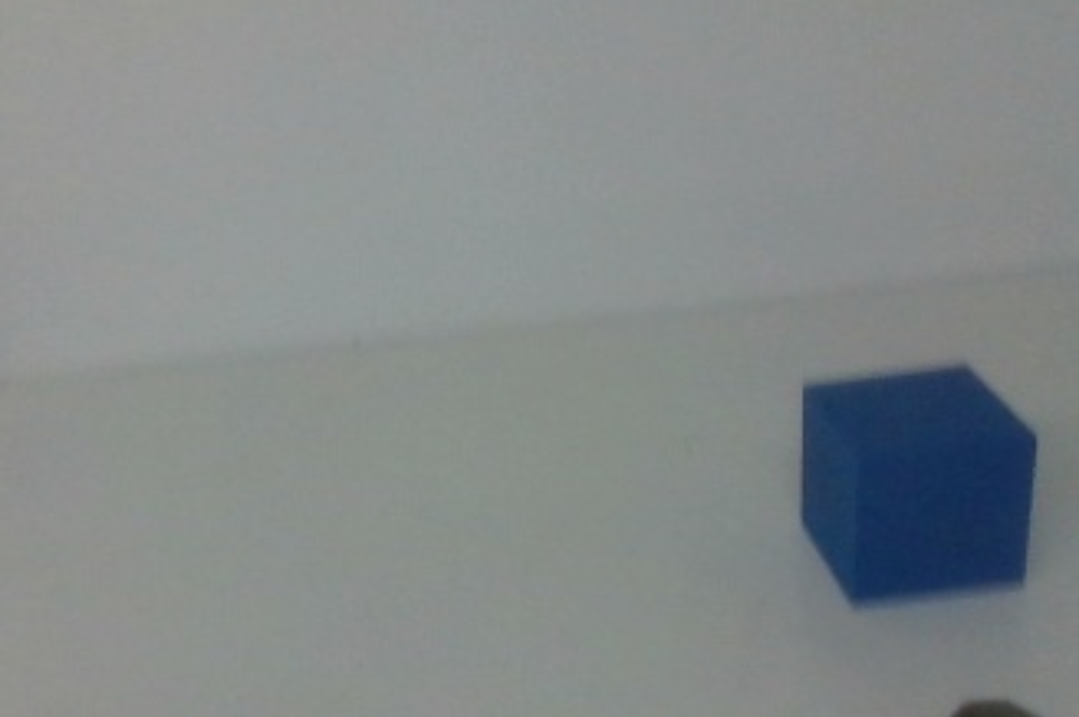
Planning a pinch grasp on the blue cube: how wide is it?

7.0cm.

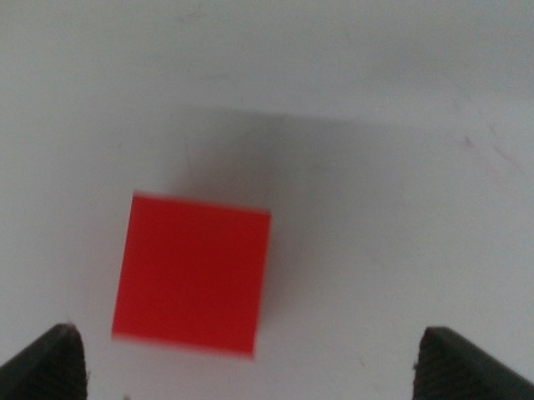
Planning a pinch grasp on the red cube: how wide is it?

4.9cm.

